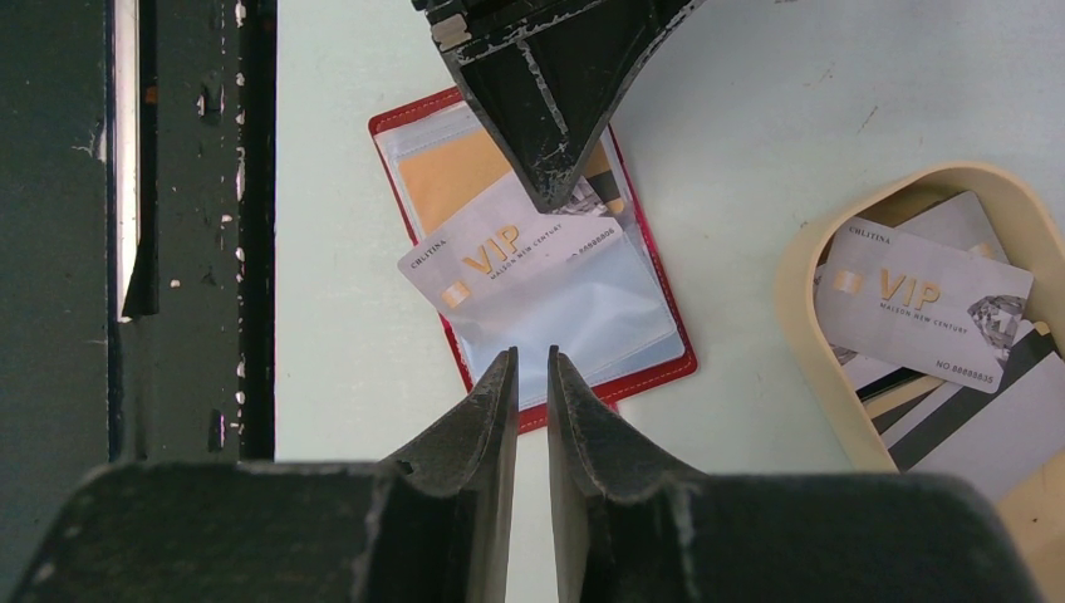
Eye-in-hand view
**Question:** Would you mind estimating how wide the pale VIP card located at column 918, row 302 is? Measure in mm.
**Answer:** about 53 millimetres

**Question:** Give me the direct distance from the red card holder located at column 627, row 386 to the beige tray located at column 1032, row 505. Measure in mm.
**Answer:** about 197 millimetres

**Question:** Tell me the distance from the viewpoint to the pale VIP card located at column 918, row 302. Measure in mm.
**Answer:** about 224 millimetres

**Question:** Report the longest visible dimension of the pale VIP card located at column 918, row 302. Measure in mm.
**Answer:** about 84 millimetres

